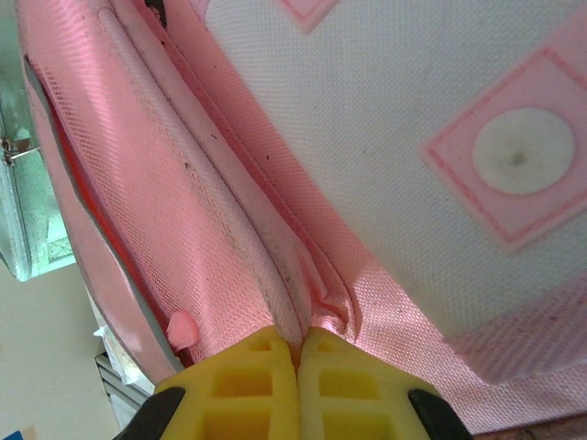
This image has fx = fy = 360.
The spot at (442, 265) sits 84 millimeters from the camera.
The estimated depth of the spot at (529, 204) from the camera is 71 millimeters.
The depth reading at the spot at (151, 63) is 104 millimeters.
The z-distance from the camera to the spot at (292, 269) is 89 millimeters.
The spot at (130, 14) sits 108 millimeters from the camera.
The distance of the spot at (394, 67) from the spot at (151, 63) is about 69 millimeters.
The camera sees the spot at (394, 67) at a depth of 78 millimeters.
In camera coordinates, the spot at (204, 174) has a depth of 95 millimeters.
